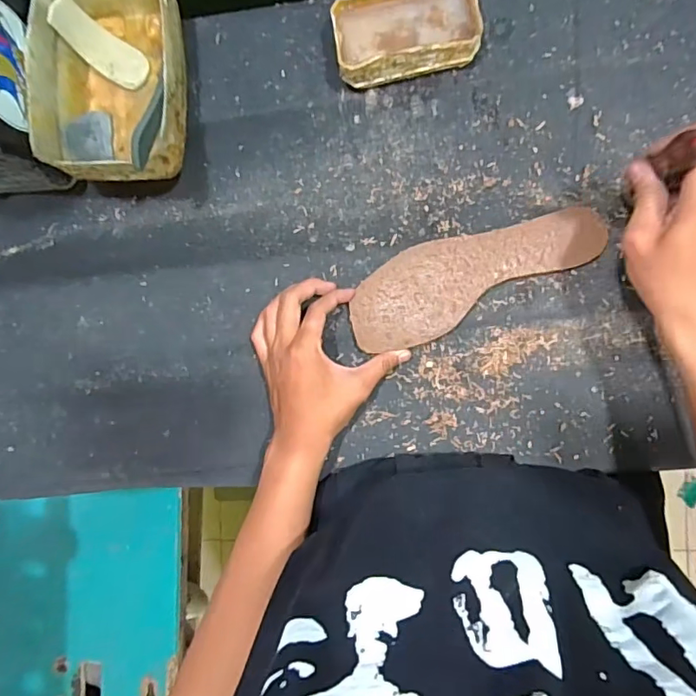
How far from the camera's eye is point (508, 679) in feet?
0.703

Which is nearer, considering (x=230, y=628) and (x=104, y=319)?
(x=230, y=628)

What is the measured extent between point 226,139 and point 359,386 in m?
0.282

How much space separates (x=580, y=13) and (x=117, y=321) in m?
0.523

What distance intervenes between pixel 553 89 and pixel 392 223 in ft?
0.619

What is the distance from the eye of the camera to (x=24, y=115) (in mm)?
454

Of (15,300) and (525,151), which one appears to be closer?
(525,151)

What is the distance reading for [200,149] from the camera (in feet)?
1.735

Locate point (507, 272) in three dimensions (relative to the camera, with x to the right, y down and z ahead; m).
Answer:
(0.145, -0.068, 0.464)

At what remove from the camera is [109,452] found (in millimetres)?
532

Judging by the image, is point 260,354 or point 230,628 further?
point 260,354

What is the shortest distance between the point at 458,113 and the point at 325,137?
0.428 ft

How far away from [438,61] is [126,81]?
0.983 ft

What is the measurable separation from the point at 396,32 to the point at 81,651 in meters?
0.958

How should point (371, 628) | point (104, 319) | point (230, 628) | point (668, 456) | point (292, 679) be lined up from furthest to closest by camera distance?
1. point (104, 319)
2. point (668, 456)
3. point (230, 628)
4. point (371, 628)
5. point (292, 679)

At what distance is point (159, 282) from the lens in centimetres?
52.7

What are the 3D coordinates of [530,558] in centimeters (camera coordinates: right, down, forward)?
(10.5, 12.1, 29.1)

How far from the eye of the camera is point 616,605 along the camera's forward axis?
27.6cm

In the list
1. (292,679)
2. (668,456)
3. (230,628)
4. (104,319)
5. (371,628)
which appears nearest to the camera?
(292,679)

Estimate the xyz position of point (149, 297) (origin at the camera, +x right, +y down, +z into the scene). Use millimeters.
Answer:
(-197, -50, 526)

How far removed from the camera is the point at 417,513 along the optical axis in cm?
35.2

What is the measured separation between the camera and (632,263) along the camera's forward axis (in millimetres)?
364

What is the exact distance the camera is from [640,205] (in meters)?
0.365
